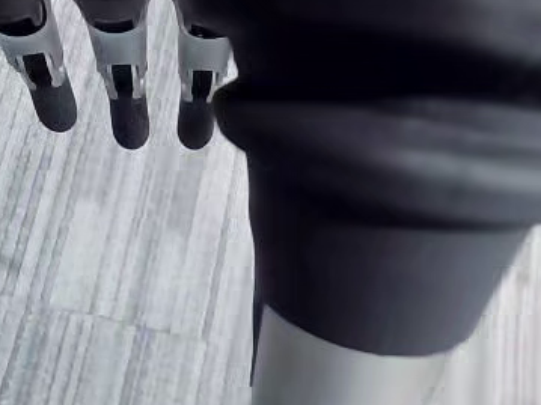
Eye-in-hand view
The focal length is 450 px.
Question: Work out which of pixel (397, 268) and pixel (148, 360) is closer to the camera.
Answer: Pixel (397, 268)

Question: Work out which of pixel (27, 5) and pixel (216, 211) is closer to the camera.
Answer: Pixel (27, 5)

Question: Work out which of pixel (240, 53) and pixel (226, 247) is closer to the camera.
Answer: Pixel (240, 53)

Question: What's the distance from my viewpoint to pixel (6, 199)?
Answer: 376 millimeters

